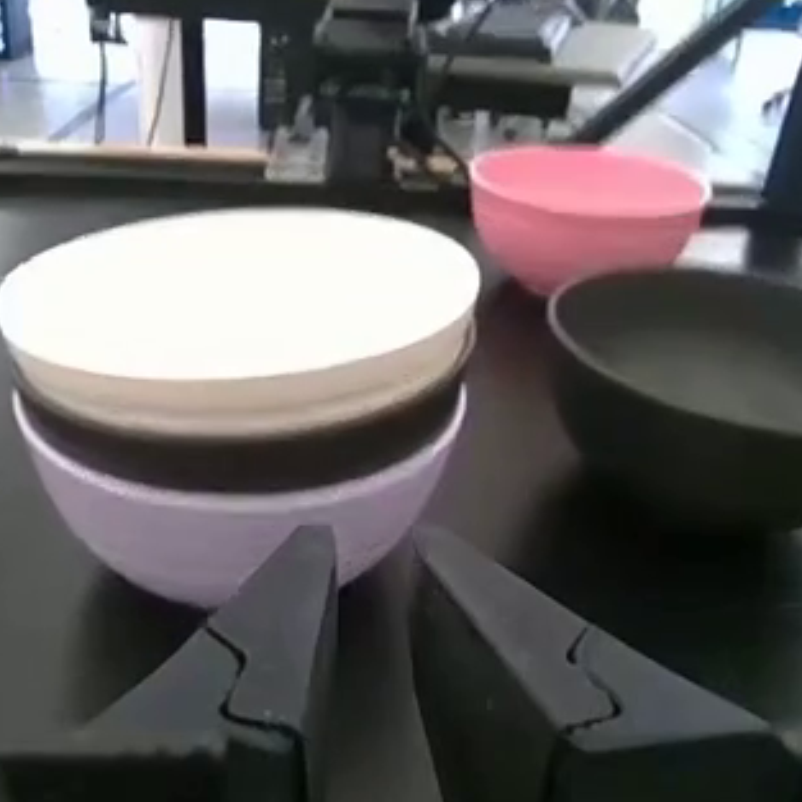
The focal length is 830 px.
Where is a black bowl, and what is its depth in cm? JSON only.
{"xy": [759, 398], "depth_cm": 37.7}
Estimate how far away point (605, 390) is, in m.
0.296
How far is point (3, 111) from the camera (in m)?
4.551
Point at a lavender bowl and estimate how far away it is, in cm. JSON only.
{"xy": [183, 541], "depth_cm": 23.4}
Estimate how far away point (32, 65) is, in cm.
542.8
